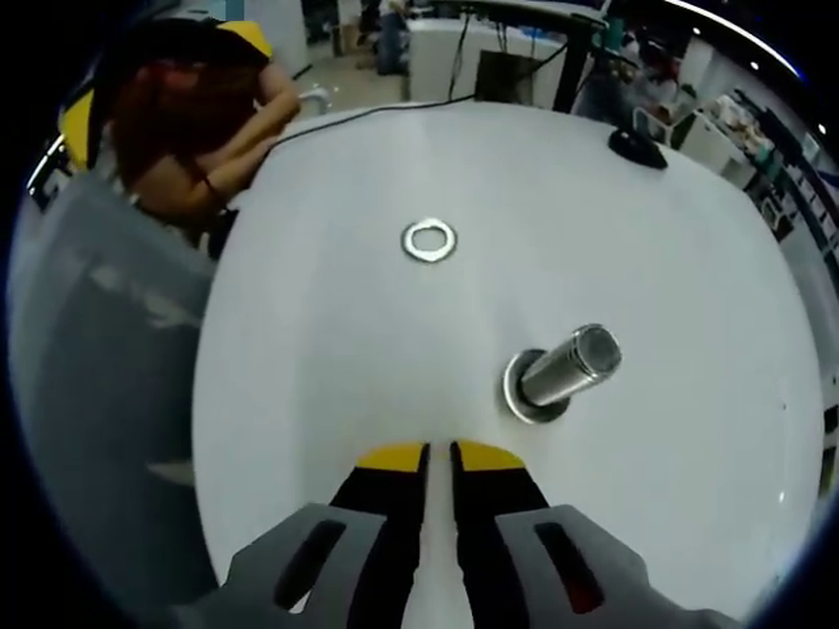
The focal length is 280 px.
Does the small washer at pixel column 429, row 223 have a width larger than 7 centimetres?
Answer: no
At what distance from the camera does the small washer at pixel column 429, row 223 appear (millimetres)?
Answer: about 180 millimetres
